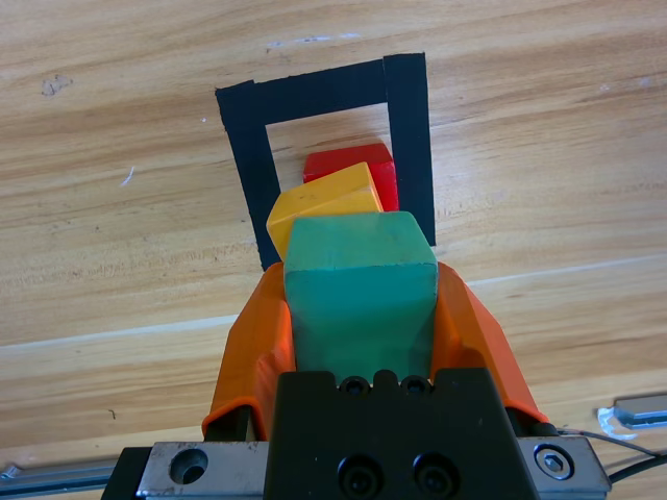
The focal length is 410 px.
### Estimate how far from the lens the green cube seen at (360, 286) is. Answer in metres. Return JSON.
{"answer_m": 0.115}

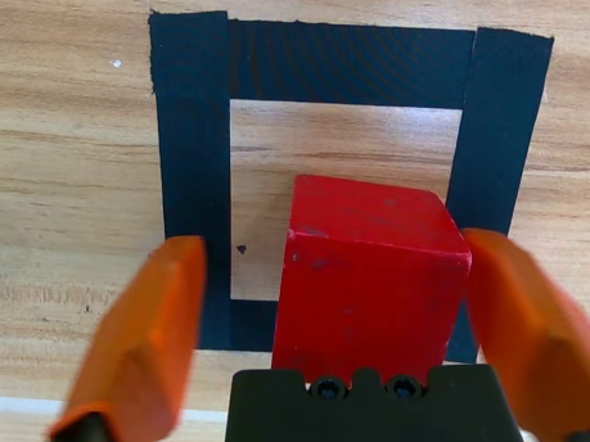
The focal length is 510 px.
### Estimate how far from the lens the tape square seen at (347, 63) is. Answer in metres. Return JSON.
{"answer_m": 0.131}

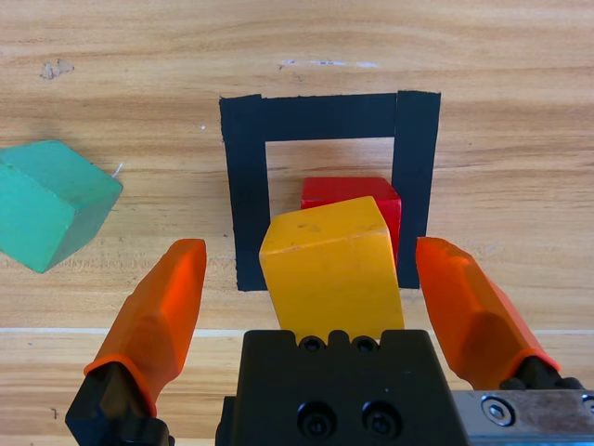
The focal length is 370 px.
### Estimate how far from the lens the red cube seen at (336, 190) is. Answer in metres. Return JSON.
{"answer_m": 0.163}

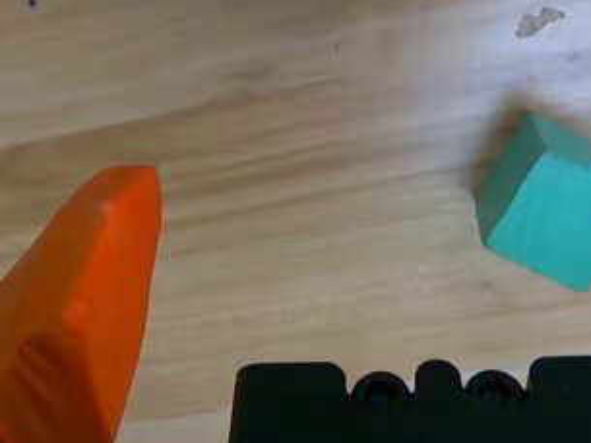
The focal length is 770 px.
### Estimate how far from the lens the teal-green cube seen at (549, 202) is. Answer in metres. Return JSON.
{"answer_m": 0.246}

